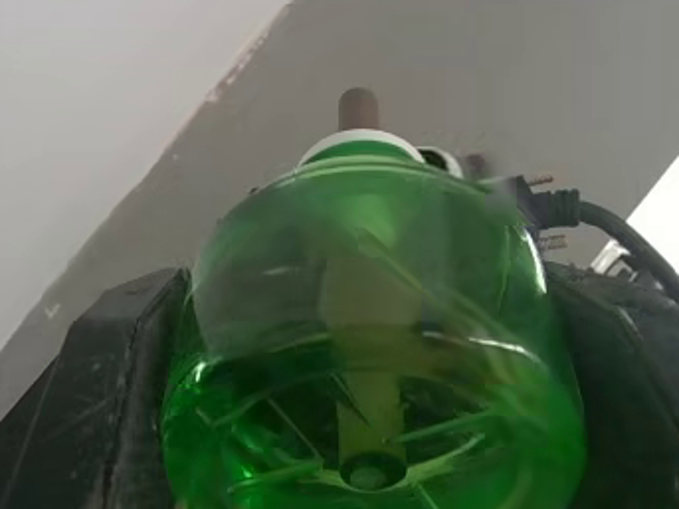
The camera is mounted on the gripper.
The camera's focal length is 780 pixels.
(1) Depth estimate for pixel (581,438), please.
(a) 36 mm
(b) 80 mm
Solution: b
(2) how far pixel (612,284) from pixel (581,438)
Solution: 17 mm.
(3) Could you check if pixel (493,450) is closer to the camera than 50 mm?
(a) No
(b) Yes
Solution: a
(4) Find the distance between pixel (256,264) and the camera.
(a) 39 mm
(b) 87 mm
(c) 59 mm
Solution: b
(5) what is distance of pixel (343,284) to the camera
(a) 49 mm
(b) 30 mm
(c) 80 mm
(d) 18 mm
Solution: c
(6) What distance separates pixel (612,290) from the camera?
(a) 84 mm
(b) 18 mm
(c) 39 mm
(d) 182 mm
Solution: a
